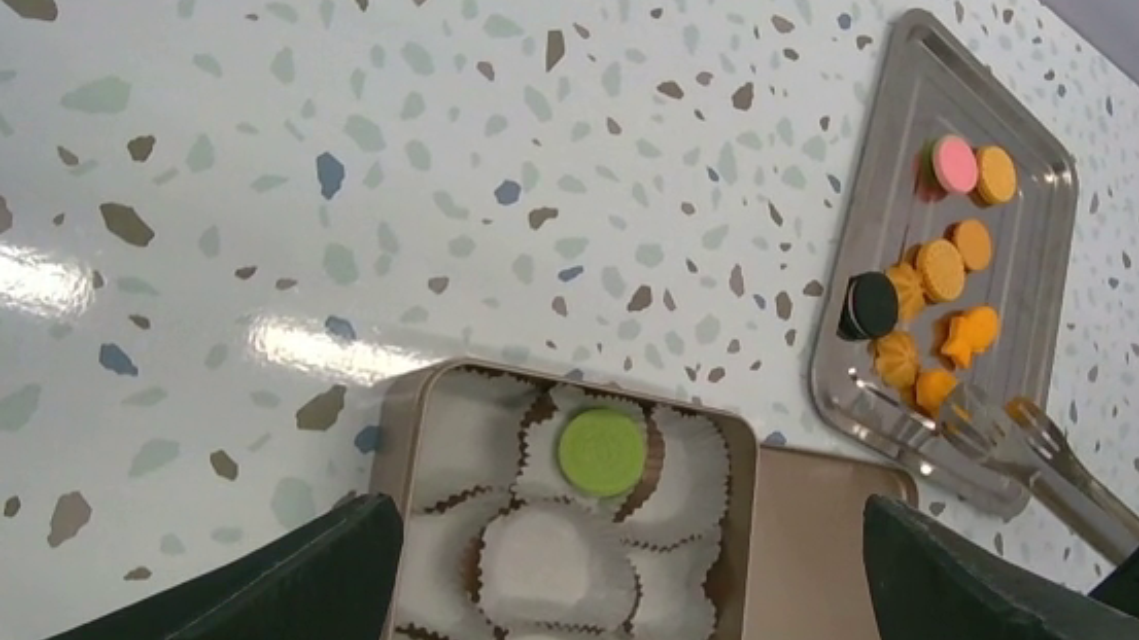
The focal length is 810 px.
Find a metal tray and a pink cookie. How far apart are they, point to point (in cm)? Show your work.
Metal tray: at (936, 91), depth ≈ 63.8 cm
Pink cookie: at (954, 163), depth ≈ 61.8 cm
Difference across the image ≈ 6.3 cm
Depth difference = 63.8 - 61.8 = 2.0 cm
Distance = sqrt(difference across the image^2 + depth difference^2) = sqrt(6.3^2 + 2.0^2) = 6.6 cm
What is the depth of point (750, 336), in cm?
50.7
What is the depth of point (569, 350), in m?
0.434
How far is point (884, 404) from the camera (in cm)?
57.0
